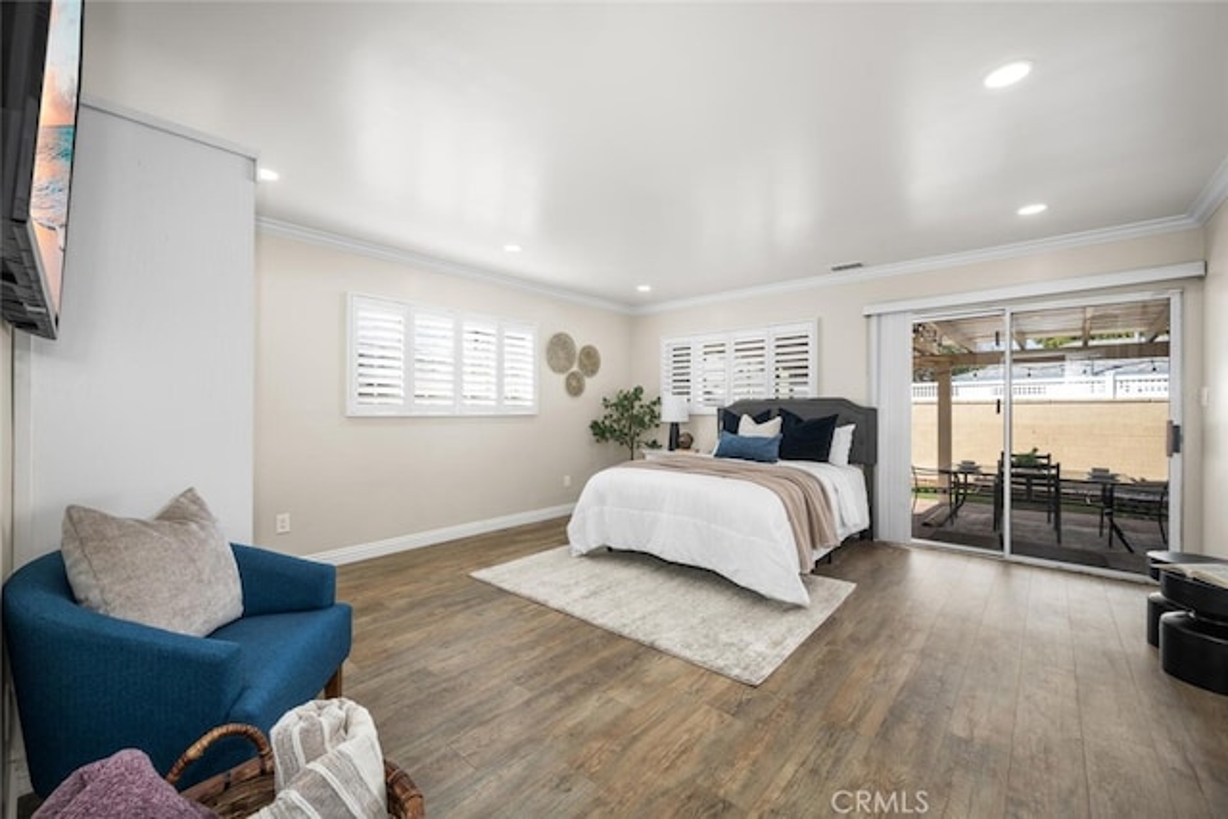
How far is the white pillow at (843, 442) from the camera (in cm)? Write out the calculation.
Endpoints: (845, 424), (837, 466)
Real size: about 38.9 cm
Apparent size = sqrt((845 - 837)^2 + (466 - 424)^2) = 43 px
Focal length: about 500 px
Depth = focal length * real size / apparent size = 500 * 38.9 / 43 = 452.3 cm
